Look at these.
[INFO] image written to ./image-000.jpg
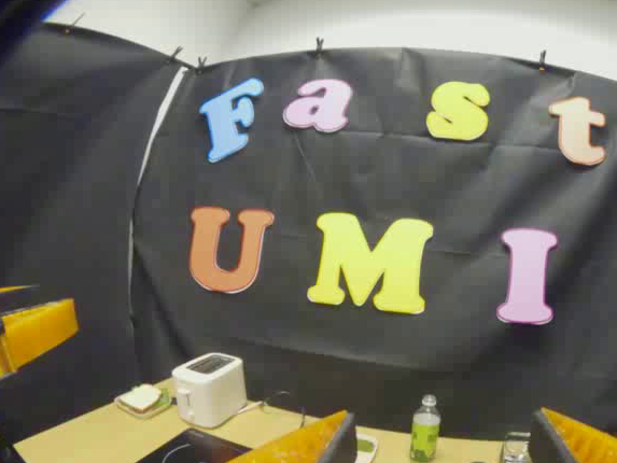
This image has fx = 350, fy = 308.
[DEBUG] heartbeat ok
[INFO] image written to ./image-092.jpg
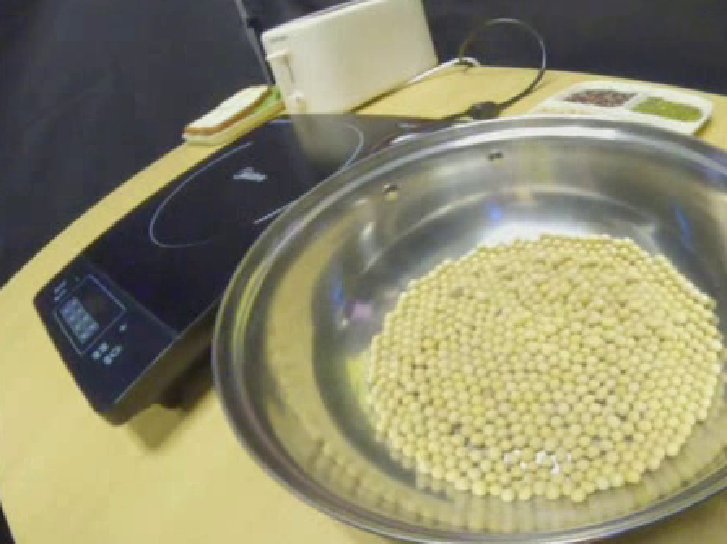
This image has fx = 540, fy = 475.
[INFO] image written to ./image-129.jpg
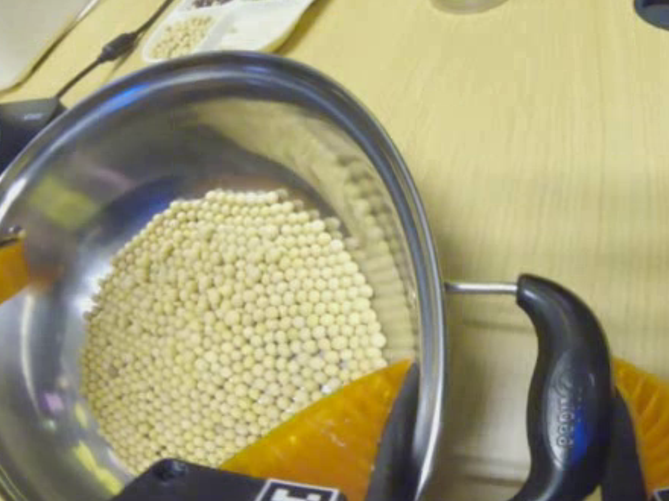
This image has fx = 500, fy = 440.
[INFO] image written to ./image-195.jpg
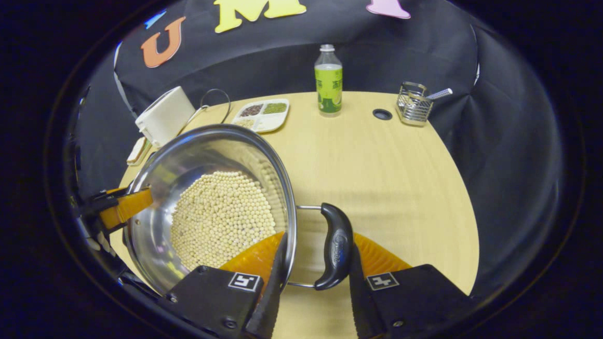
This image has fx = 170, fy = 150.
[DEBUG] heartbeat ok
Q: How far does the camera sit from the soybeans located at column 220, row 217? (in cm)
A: 20.0 centimeters
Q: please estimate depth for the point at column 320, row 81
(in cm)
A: 33.5 centimeters
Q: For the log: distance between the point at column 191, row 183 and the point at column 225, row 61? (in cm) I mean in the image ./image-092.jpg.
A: 74.3 centimeters
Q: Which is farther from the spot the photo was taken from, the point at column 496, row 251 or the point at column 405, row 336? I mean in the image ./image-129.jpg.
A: The point at column 496, row 251
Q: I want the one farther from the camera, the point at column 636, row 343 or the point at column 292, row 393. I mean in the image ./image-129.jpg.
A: The point at column 292, row 393
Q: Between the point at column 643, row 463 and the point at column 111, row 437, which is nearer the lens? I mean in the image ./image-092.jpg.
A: The point at column 643, row 463
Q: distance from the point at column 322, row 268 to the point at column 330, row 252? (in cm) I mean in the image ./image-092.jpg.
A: 1.2 centimeters
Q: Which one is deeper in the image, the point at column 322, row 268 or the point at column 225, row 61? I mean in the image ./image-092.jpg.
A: The point at column 225, row 61
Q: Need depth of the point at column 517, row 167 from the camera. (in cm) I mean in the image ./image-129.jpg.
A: 22.5 centimeters
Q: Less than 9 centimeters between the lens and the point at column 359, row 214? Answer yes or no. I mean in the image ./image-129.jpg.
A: No
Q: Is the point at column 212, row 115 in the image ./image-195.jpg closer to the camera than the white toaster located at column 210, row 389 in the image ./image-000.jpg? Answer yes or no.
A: Yes
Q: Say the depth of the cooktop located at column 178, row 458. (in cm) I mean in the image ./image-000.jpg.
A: 54.8 centimeters
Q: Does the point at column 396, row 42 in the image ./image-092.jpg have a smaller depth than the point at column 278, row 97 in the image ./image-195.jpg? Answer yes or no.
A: No
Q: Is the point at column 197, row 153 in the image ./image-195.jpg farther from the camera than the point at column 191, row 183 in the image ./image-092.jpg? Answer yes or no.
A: No
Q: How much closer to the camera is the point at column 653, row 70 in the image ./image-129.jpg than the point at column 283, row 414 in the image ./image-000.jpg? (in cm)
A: 65.6 centimeters
